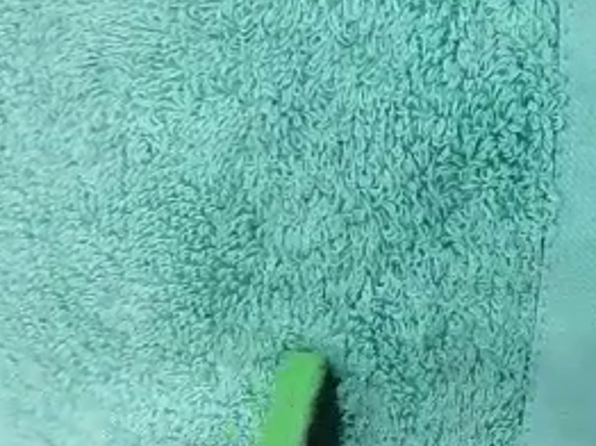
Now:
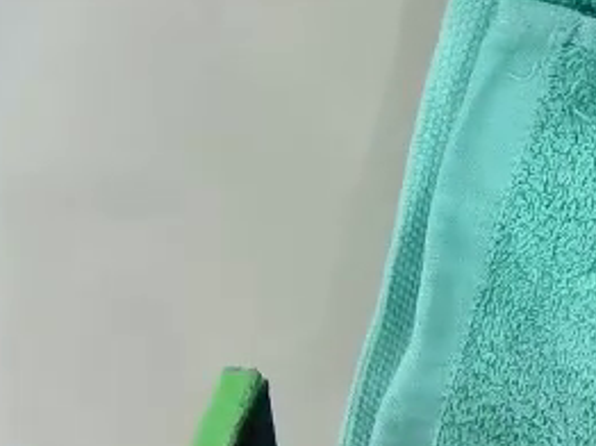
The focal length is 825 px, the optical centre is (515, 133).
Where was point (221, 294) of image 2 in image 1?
out of view
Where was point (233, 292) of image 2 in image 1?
out of view
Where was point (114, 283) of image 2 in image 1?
out of view
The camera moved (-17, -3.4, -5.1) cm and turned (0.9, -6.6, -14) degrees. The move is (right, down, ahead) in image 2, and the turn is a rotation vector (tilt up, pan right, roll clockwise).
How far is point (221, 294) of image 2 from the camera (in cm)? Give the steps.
Same point in image 1: out of view, so can't triangulate
Depth by eye ≈ 25.6 cm
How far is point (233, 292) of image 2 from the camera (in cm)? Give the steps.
Same point in image 1: out of view, so can't triangulate
Depth by eye ≈ 25.5 cm
